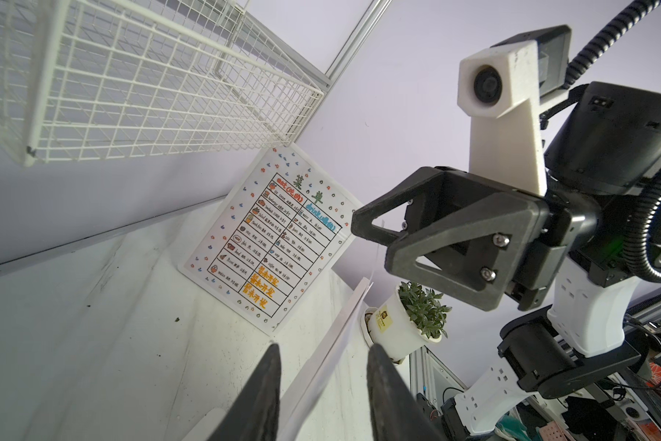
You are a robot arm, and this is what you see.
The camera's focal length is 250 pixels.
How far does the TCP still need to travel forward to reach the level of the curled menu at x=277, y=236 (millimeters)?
About 338 millimeters along the axis.

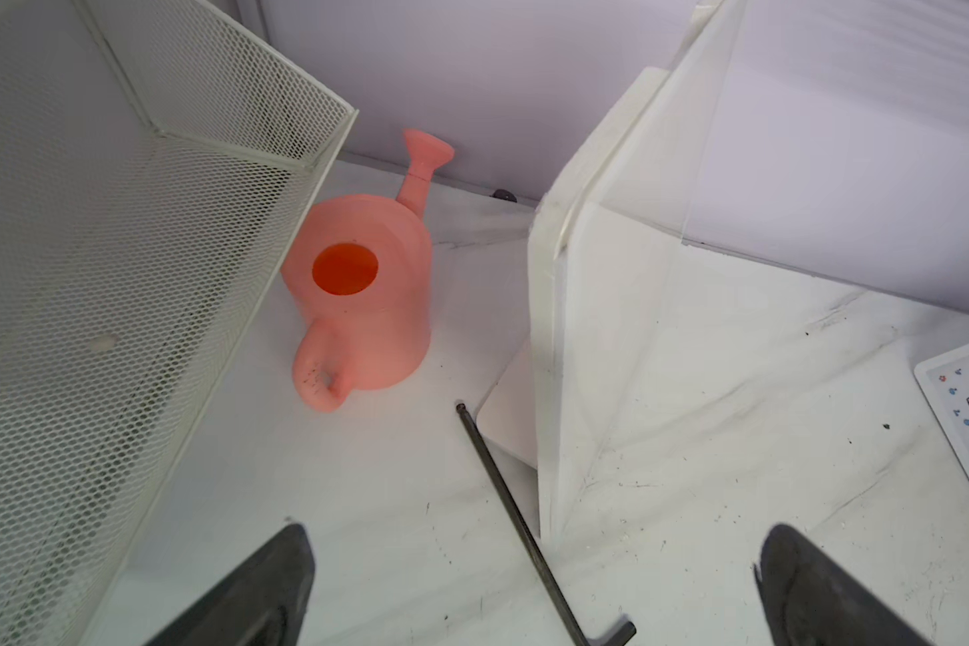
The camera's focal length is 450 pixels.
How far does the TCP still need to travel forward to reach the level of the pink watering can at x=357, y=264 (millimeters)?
About 217 millimeters along the axis.

